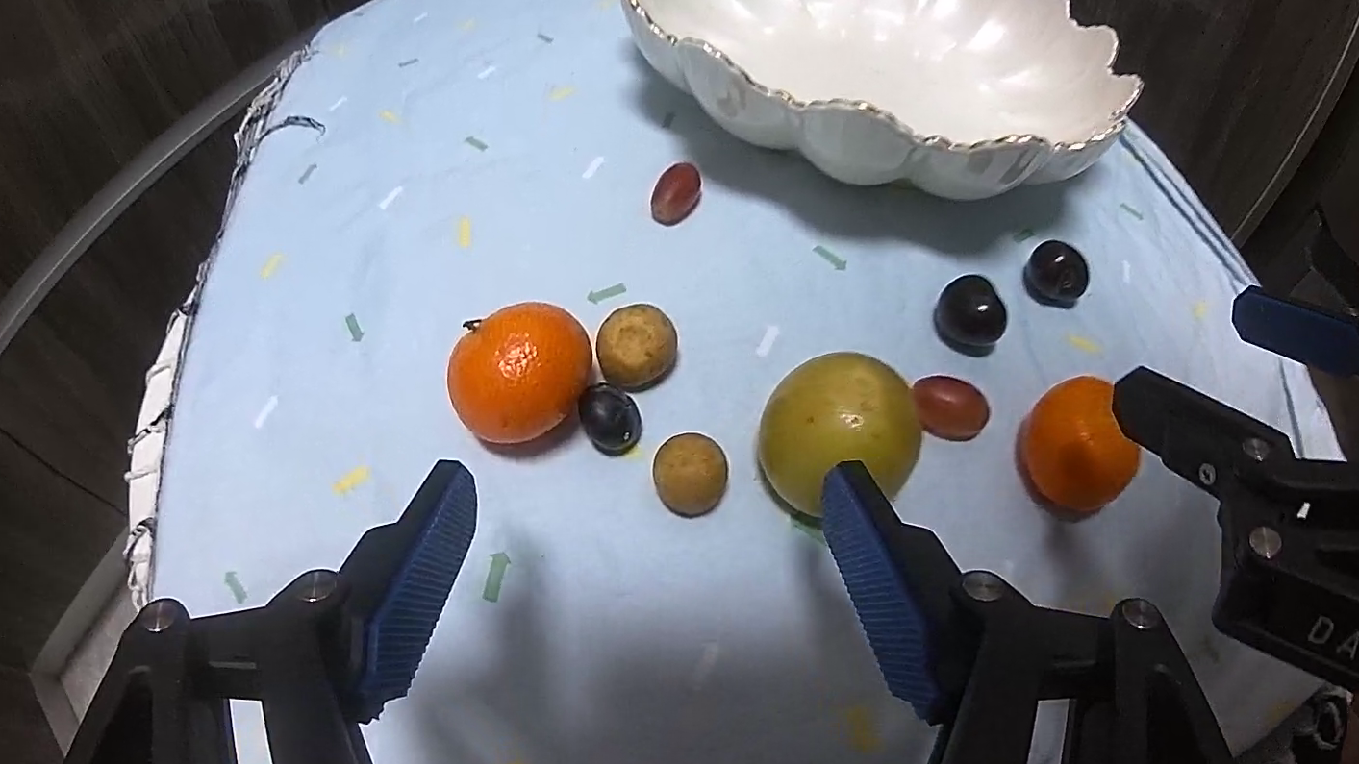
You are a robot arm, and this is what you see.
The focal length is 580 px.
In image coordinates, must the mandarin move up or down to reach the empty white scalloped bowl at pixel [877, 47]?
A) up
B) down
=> A
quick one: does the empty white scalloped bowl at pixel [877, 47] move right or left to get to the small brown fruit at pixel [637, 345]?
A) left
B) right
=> A
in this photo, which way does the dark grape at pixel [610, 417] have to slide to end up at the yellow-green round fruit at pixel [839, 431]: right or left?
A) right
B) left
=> A
